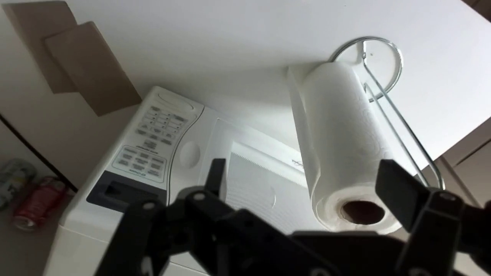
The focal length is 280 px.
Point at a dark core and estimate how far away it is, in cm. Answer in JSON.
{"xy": [362, 211], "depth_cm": 30.6}
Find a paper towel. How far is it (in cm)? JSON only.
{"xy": [341, 127], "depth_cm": 34.2}
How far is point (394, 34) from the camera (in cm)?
45.6
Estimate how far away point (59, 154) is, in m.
0.644
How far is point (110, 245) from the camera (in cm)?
8.8
